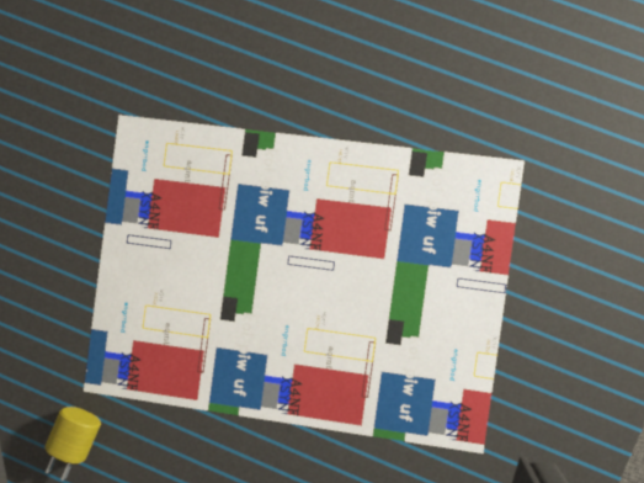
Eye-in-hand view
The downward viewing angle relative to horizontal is 87°.
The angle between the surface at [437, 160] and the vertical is 90°.
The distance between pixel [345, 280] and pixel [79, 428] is 218 mm.
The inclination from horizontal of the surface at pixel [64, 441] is 0°.
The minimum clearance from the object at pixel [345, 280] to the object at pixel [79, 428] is 13 mm.
